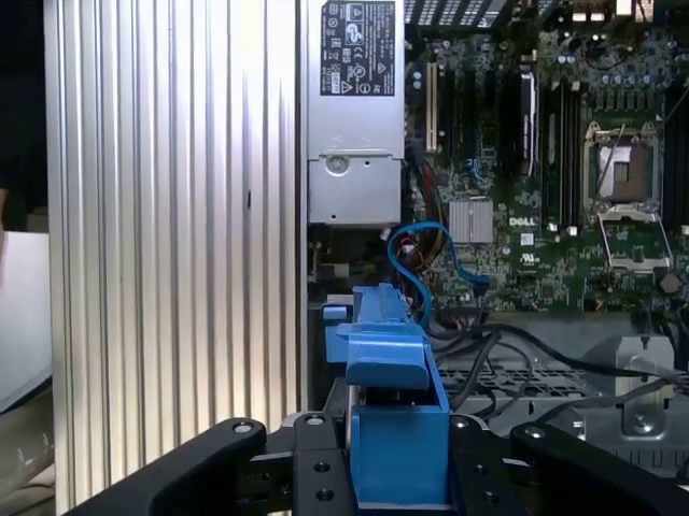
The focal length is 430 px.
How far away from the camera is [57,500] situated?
457 mm

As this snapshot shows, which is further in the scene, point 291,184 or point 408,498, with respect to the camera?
point 291,184

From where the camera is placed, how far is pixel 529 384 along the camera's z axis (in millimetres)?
395

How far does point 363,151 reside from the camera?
11.14 inches

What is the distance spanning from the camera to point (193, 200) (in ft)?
1.472

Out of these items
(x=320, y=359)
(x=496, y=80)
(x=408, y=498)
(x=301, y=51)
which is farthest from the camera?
(x=496, y=80)

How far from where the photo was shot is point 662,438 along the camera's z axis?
1.174ft

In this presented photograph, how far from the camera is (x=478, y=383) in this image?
397 mm

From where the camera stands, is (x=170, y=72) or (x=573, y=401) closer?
(x=573, y=401)

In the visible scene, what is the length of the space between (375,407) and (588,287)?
1.345 feet

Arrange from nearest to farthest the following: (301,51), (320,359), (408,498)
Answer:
(408,498)
(301,51)
(320,359)

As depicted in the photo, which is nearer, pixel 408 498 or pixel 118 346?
pixel 408 498

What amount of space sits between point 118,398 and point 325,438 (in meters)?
0.427

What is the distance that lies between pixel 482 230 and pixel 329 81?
225mm

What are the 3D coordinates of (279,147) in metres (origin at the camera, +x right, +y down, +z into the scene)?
(-0.068, -0.122, 0.449)

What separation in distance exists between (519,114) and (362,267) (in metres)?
0.189

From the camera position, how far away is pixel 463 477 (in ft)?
0.300

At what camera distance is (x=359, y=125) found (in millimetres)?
283

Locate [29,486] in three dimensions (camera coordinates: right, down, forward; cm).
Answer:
(-34.5, 24.5, 46.4)

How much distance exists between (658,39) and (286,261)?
1.432 ft

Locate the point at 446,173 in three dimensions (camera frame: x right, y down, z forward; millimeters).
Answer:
(103, -91, 427)

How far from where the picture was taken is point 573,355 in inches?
17.68

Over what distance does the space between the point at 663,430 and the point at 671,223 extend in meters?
0.206
